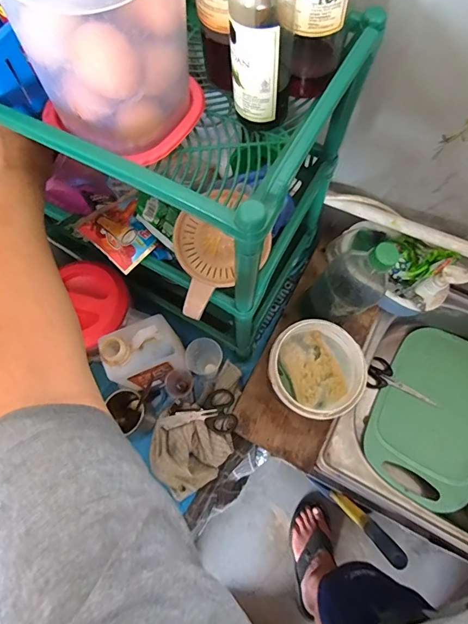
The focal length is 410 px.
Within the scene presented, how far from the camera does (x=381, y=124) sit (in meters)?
0.528

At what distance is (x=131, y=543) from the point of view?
0.631 feet

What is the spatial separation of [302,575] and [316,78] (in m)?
1.340

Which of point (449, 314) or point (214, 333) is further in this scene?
point (449, 314)

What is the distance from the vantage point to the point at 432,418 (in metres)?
0.825

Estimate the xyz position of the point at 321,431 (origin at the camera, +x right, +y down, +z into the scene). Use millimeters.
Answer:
(144, 191, 696)

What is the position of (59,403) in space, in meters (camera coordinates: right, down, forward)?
(-0.116, 0.059, 0.278)

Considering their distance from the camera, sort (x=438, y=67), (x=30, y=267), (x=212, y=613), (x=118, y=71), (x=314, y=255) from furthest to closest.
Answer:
(x=314, y=255), (x=438, y=67), (x=30, y=267), (x=118, y=71), (x=212, y=613)

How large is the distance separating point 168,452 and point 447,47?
635 millimetres

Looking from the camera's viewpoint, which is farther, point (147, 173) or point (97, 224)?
point (97, 224)

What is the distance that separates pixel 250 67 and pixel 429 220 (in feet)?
1.483

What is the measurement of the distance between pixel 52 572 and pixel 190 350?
448 millimetres

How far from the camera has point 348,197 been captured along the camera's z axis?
64.8 cm

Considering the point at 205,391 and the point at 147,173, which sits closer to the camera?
the point at 147,173

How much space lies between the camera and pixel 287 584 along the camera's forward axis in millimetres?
1318

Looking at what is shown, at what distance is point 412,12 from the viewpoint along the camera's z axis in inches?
15.33

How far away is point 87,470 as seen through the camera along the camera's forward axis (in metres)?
0.226

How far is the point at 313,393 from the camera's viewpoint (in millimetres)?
613

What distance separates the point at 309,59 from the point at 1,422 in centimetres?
39.3

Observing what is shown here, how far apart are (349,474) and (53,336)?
55.5cm

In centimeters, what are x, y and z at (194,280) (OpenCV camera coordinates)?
(-4.5, -3.7, 46.6)

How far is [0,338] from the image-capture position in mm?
292

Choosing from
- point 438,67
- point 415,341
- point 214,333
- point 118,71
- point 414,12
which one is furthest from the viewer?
point 415,341
